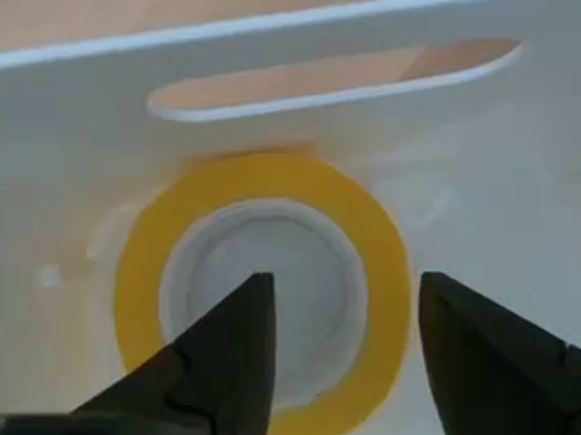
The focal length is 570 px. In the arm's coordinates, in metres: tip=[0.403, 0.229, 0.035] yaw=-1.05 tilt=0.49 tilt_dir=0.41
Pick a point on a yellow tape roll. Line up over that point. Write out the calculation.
Yellow tape roll: pixel (259, 182)
Spot straight below the gripper: (335, 290)
Gap right in the picture ≈ -0.016 m
Gap up in the picture ≈ 0.022 m
Picture right, in the arm's axes = (cos(yaw), sin(yaw)) = (cos(-1.05), sin(-1.05)) = (0.498, -0.867)
Picture up, in the arm's axes = (-sin(yaw), cos(yaw)) = (0.867, 0.498)
Move = gap right × picture right + gap up × picture up = -0.016 × (0.498, -0.867) + 0.022 × (0.867, 0.498) = (0.011, 0.025) m
Goal = tip + move = (0.403, 0.229) + (0.011, 0.025) = (0.414, 0.254) m
Distance to move = √(0.011² + 0.025²) = 0.027 m
Lined up before moving (within 0.02 m)? 0.027 ≥ 0.02, so no
